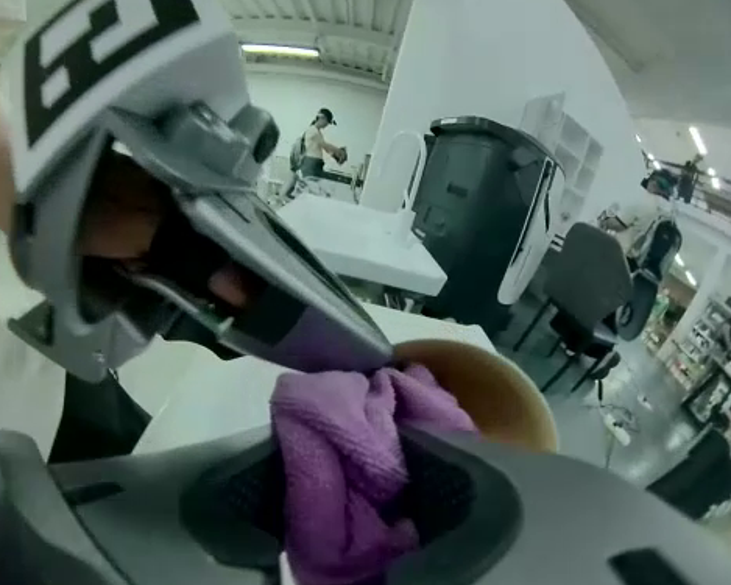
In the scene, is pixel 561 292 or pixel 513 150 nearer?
pixel 513 150

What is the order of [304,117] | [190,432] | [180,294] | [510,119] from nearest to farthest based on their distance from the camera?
[180,294]
[190,432]
[510,119]
[304,117]

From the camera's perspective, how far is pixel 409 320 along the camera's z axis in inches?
14.63

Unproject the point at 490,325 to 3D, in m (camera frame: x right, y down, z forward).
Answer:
(0.703, 0.180, 1.238)

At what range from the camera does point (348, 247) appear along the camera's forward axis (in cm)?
54.4

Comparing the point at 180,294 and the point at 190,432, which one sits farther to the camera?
the point at 190,432

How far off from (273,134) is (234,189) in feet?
0.142

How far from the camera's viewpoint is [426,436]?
2.37 inches

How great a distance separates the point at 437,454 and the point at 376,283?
48.0 cm

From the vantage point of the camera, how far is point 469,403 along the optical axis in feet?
0.374

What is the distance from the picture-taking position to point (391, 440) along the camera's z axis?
0.062m

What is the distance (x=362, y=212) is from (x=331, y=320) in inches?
37.80

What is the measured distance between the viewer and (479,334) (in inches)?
15.15

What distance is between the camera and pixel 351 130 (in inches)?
137.02

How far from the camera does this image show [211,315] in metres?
0.077

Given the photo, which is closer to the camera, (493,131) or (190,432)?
(190,432)

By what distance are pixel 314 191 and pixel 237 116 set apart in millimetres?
1523

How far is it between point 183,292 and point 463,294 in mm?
1130

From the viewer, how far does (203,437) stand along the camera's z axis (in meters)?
0.151

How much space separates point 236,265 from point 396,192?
134.2 centimetres

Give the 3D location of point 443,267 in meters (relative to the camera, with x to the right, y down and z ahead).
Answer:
(0.348, -0.112, 1.024)

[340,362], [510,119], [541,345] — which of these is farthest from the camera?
[510,119]

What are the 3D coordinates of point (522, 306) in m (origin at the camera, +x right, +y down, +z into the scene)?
(1.391, 0.115, 1.874)
